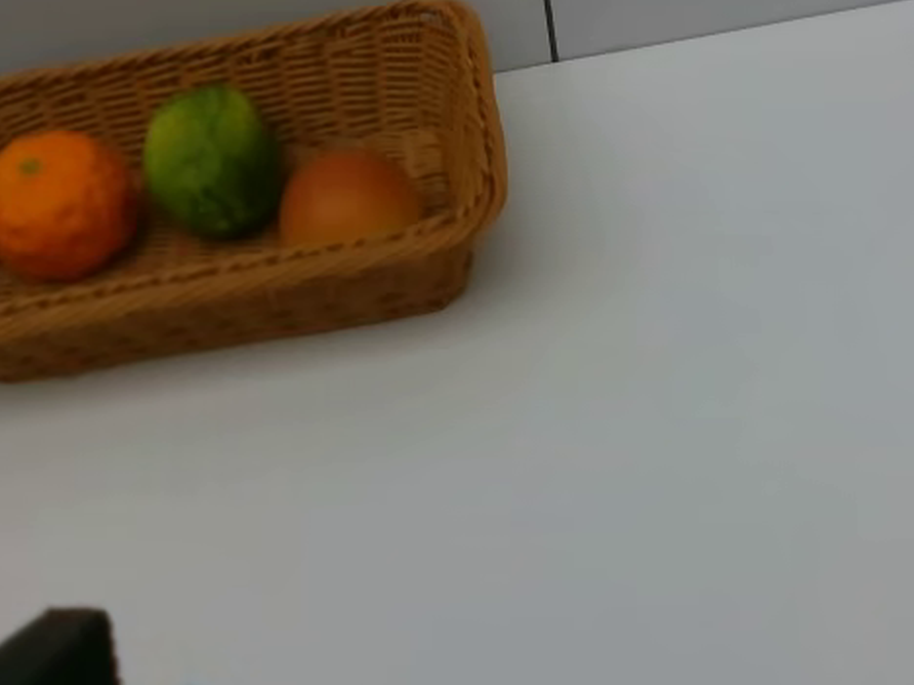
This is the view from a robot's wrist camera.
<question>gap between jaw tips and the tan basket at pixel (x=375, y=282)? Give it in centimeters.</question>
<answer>40.6 cm</answer>
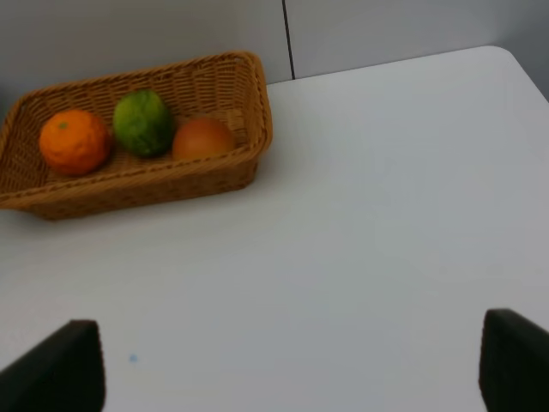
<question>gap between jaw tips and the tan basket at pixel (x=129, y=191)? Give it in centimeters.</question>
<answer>42.9 cm</answer>
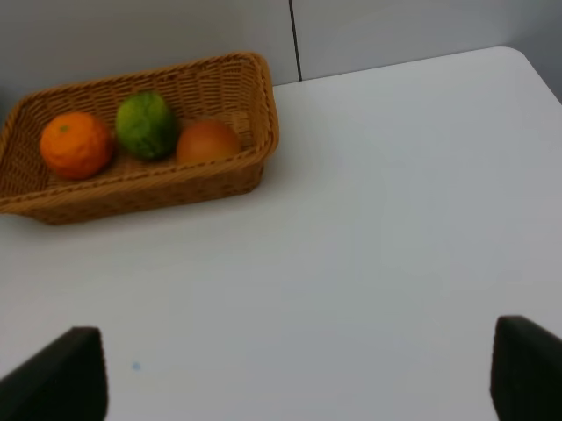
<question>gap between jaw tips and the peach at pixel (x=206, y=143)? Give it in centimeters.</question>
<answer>42.9 cm</answer>
